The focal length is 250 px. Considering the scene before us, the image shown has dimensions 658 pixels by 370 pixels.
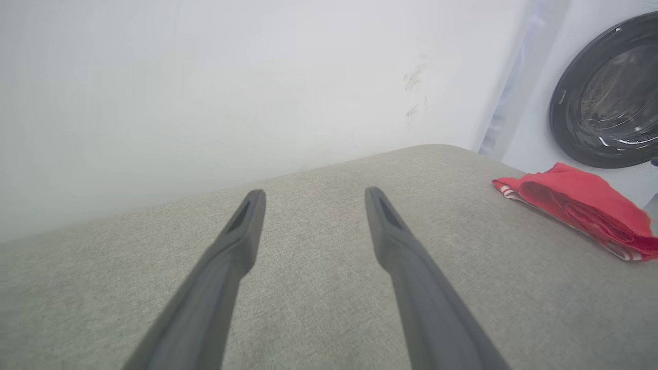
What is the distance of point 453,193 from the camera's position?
0.35m

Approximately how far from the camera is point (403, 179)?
15.04 inches

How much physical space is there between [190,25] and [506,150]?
1044 mm

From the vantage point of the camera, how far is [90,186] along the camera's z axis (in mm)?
390

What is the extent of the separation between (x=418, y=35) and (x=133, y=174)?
679 millimetres

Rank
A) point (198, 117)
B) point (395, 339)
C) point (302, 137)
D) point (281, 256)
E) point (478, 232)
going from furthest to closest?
point (302, 137), point (198, 117), point (478, 232), point (281, 256), point (395, 339)

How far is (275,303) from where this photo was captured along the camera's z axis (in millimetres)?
190

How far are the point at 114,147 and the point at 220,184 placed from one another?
17.8cm

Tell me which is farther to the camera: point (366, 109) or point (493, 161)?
point (366, 109)

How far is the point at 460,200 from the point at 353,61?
378 millimetres

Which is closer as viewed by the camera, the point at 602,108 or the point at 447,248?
the point at 447,248

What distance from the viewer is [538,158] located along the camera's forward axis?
909 mm

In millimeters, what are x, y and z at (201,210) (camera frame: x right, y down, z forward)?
(-149, 43, 294)

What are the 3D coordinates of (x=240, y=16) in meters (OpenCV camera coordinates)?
(-0.143, -0.258, 0.405)

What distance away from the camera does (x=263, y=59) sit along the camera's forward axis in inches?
17.83

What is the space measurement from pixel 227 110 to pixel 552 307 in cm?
50.5

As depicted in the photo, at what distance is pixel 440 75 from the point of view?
2.365ft

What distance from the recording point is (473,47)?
0.75 m

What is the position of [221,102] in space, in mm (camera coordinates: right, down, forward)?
(-189, -128, 445)

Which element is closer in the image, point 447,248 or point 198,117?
point 447,248

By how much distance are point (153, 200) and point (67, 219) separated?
0.12 metres

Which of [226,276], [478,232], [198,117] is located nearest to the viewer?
[226,276]

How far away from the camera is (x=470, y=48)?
740mm
